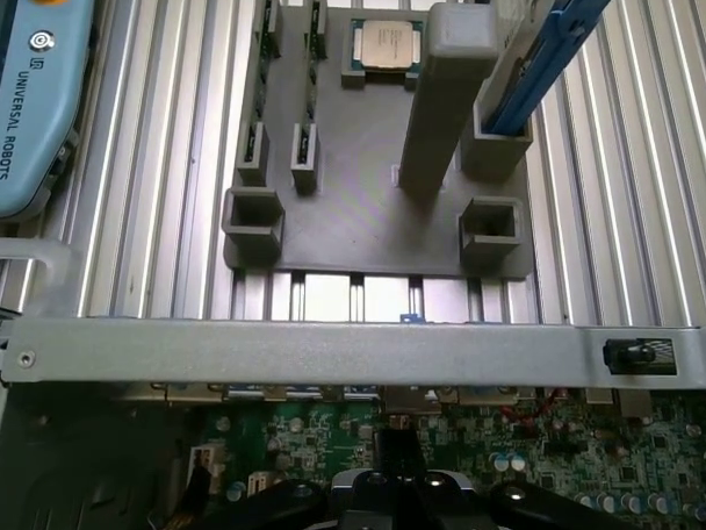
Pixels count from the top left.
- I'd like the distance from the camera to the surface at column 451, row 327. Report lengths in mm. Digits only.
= 124
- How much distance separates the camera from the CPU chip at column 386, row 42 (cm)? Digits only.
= 34.1
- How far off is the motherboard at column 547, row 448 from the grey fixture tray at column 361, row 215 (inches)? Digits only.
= 7.2
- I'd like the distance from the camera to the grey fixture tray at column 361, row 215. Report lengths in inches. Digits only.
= 12.4
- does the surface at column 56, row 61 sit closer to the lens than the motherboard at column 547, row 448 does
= No.
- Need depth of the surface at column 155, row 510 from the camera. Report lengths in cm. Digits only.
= 21.4
